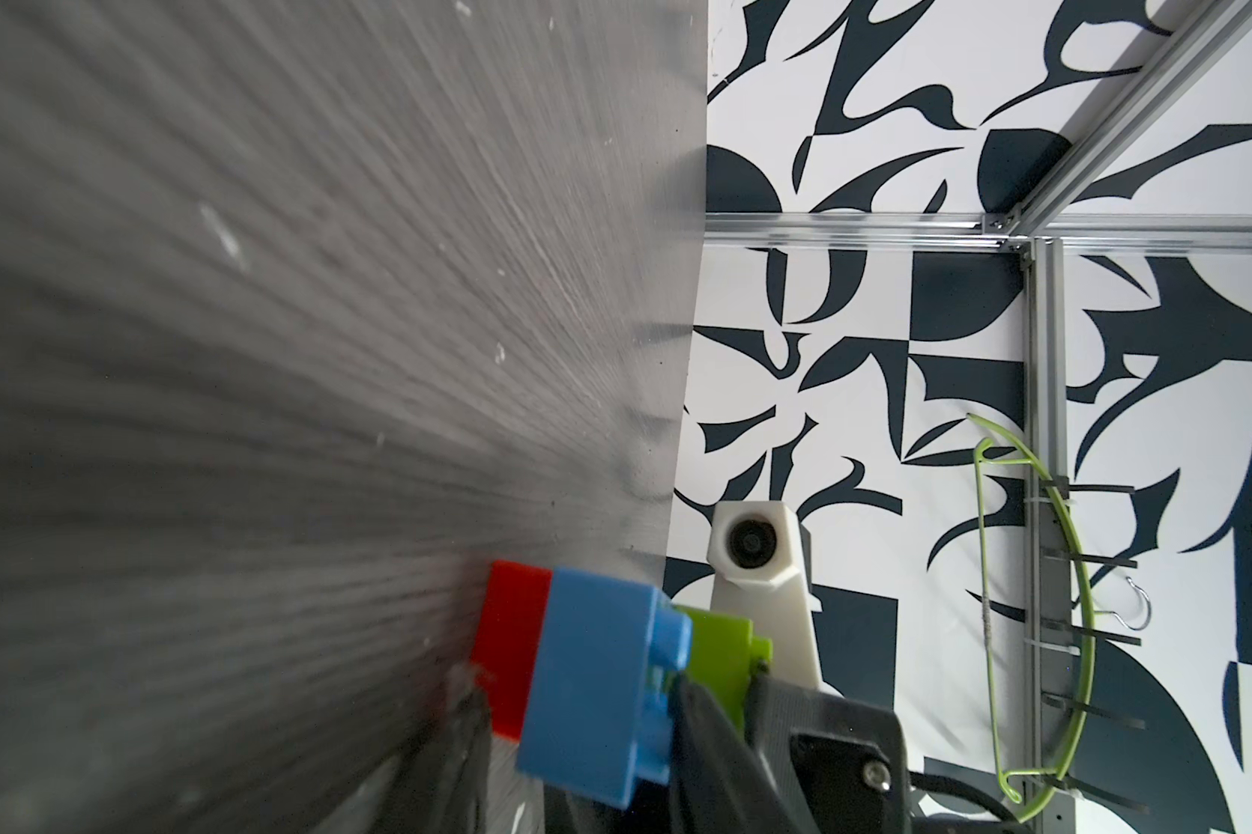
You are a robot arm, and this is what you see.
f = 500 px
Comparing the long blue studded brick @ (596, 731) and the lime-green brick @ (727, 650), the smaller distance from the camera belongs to the long blue studded brick.
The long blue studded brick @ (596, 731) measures 2.3 centimetres across.
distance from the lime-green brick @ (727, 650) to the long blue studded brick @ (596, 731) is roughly 5.9 centimetres
